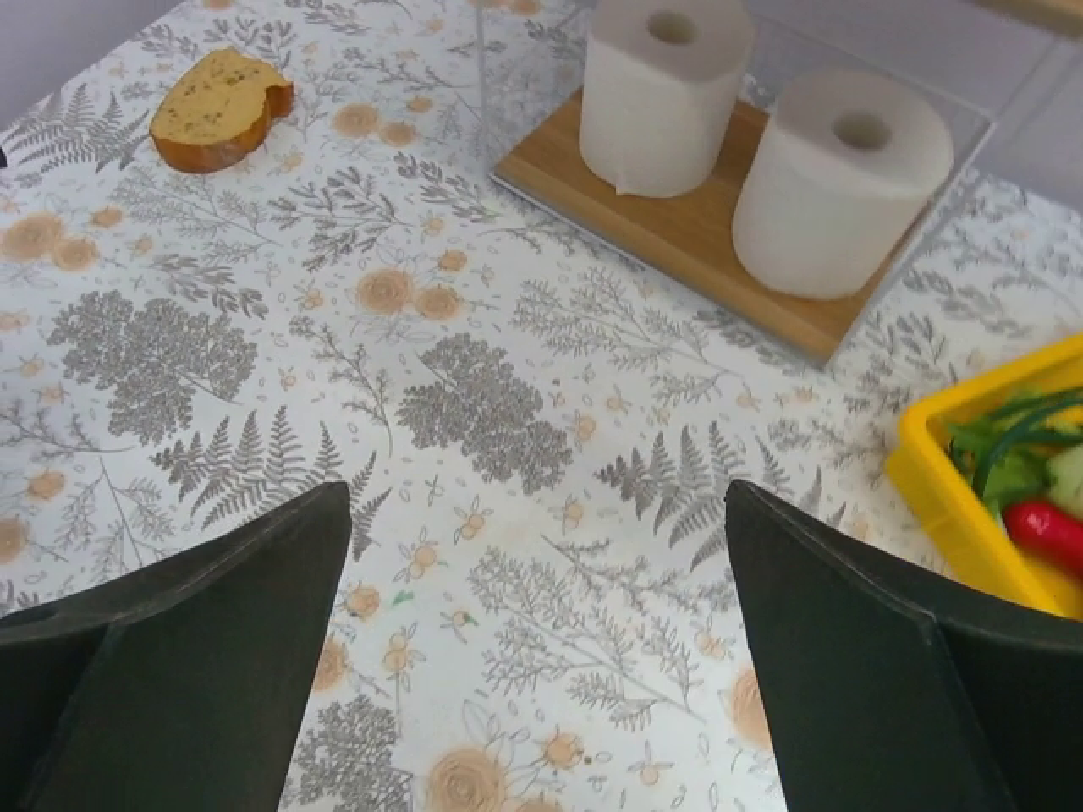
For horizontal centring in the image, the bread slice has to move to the right.
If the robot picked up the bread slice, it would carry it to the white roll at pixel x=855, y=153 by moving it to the right in the frame.
